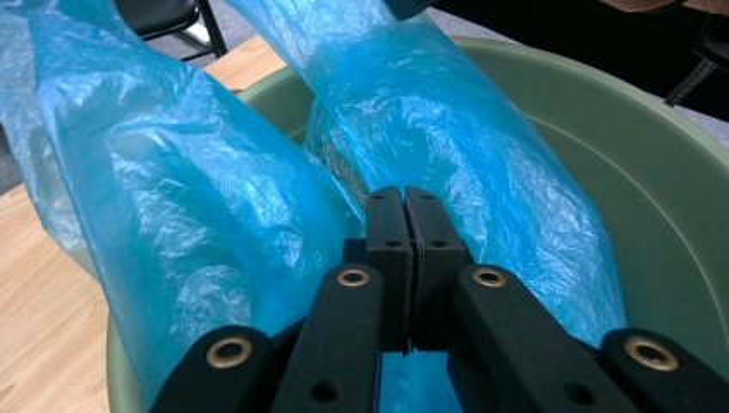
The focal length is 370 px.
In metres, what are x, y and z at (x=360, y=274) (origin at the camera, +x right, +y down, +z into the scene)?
(-0.001, 0.013, 0.074)

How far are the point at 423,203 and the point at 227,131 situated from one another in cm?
9.2

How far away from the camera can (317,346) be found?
0.06 metres

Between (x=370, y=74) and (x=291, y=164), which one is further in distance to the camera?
(x=370, y=74)

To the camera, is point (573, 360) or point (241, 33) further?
point (241, 33)

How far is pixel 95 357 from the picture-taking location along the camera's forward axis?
0.956 ft

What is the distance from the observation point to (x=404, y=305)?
0.08 meters

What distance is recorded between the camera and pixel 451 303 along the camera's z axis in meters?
0.08

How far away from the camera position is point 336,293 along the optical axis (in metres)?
0.07

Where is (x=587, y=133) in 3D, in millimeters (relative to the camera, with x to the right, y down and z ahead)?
(105, -35, 176)

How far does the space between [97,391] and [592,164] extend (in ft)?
1.19

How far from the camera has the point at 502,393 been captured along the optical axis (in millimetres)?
54

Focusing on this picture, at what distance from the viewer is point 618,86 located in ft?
0.53

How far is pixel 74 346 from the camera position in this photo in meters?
0.30

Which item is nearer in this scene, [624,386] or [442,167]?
[624,386]

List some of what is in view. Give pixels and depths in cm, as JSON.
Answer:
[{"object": "bag", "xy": [174, 191], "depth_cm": 13.2}]

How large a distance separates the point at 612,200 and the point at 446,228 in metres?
0.13

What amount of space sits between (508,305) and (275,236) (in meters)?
0.09
